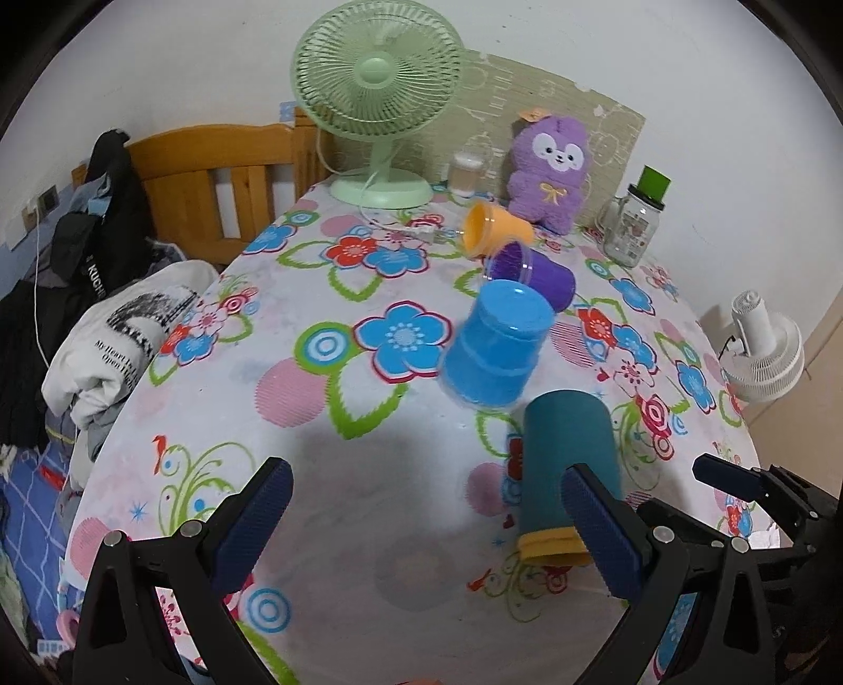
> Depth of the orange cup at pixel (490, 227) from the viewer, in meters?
0.331 m.
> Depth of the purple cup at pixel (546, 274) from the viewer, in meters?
0.278 m.
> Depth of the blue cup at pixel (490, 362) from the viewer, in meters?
0.207 m.
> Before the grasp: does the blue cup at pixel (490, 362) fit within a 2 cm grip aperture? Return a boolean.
False
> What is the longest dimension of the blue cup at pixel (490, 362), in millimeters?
92 mm.
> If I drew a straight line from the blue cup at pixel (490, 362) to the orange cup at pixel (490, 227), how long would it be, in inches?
7.8 in.
